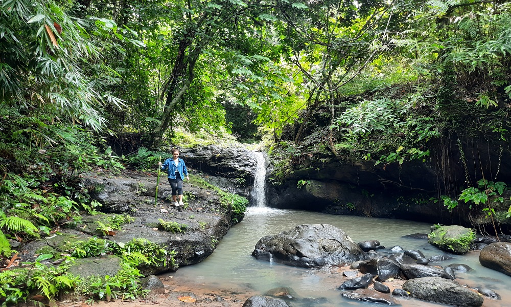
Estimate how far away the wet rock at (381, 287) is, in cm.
454.3
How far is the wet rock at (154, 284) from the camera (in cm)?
430.9
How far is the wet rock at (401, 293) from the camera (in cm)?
444.9
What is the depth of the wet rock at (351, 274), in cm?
534.8
